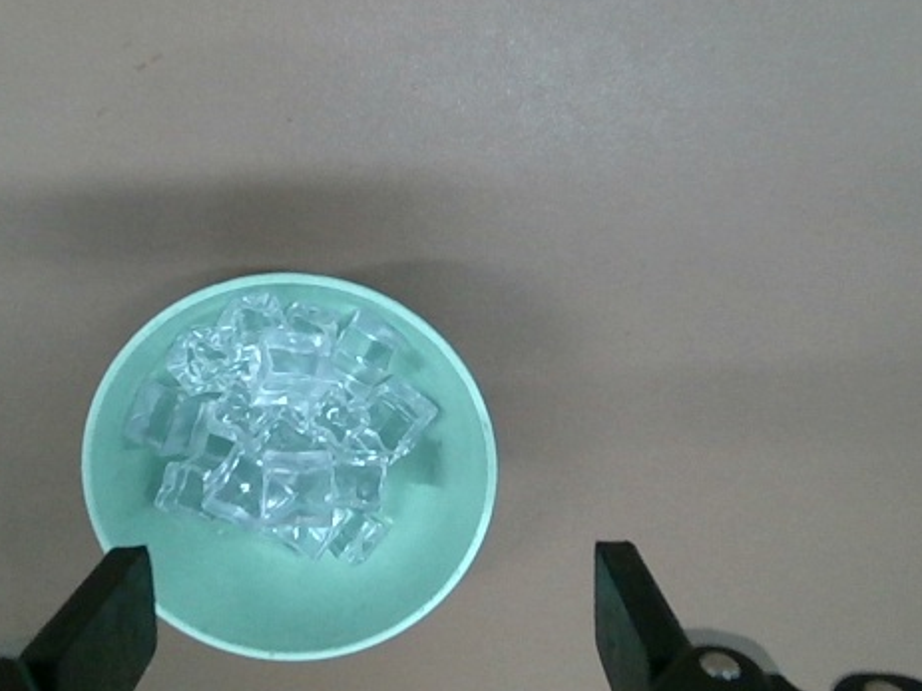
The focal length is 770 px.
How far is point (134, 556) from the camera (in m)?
0.142
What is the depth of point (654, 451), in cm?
31.2
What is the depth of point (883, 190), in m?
0.297
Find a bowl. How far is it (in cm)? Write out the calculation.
Pixel: (235, 590)
Endpoints: (164, 311), (420, 619)
Span in the image = √((420 - 164)² + (619 - 311)²) = 400 px
Physical span ≈ 13.3 cm
Depth = focal length × physical span / span in the image = 770 × 13.3 / 400 = 25.6 cm
